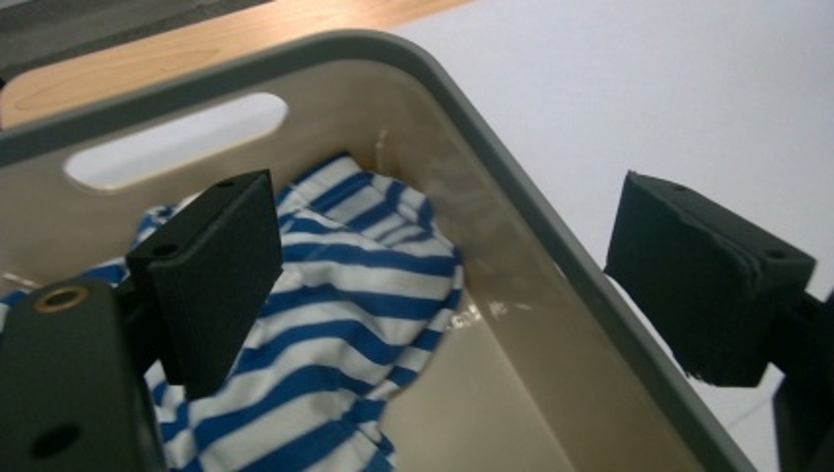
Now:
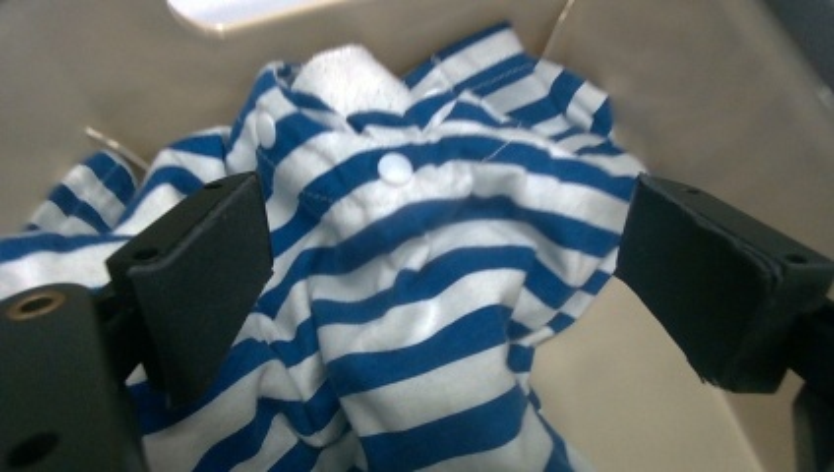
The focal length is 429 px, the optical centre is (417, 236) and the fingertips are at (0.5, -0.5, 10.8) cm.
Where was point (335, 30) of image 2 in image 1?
[208, 177]
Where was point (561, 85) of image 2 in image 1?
[392, 191]
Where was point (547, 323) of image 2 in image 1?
[386, 377]
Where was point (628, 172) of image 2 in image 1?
[434, 252]
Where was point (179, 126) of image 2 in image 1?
[82, 262]
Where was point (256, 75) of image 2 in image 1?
[139, 219]
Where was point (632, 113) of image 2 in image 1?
[447, 206]
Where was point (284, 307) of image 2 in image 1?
[165, 397]
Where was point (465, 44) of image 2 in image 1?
[312, 171]
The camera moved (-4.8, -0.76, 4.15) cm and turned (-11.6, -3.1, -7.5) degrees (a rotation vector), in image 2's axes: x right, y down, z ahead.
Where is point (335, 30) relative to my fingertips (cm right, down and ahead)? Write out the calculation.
Same point in image 1: (208, 177)
Lens distortion: small
Without the rotation = (208, 177) rotated by (11.6, 3.1, 7.5) degrees = (241, 61)
Disparity in x = 241 − 335 = -94 px
Pixels from centre = 241 − 417 = -176 px
Depth = (focal length × move right − pixels from centre × move ahead) ÷ disparity = (429 × (-4.8) − (-176) × 4.15) ÷ (-94) = (-2059.2 − (-730.4)) ÷ (-94) = -1328.8 ÷ (-94) = 14.1 cm
Right of the camera = (x − centre x) × depth ÷ focal length = (335 − 417) × 14.1 ÷ 429 = -2.7 cm
Down from the camera = (y − centre y) × depth ÷ focal length = (30 − 236) × 14.1 ÷ 429 = -6.8 cm
Offset = (right, down, depth) − fingertips = (-2.7, -6.8, 14.1) − (0.5, -0.5, 10.8) = (-3.2, -6.3, 3.3) cm
Between the fingers? no
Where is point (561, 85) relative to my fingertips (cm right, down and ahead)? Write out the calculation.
Same point in image 1: (392, 191)
Lens distortion: small
Without the rotation = (392, 191) rotated by (11.6, 3.1, 7.5) degrees = (427, 99)
Disparity in x = 427 − 561 = -134 px
Pixels from centre = 427 − 417 = 10 px
Depth = (focal length × move right − pixels from centre × move ahead) ÷ disparity = (429 × (-4.8) − 10 × 4.15) ÷ (-134) = (-2059.2 − 41.5) ÷ (-134) = -2100.7 ÷ (-134) = 15.7 cm
Right of the camera = (x − centre x) × depth ÷ focal length = (561 − 417) × 15.7 ÷ 429 = 5.3 cm
Down from the camera = (y − centre y) × depth ÷ focal length = (85 − 236) × 15.7 ÷ 429 = -5.5 cm
Offset = (right, down, depth) − fingertips = (5.3, -5.5, 15.7) − (0.5, -0.5, 10.8) = (4.8, -5.0, 4.9) cm
Between the fingers? no
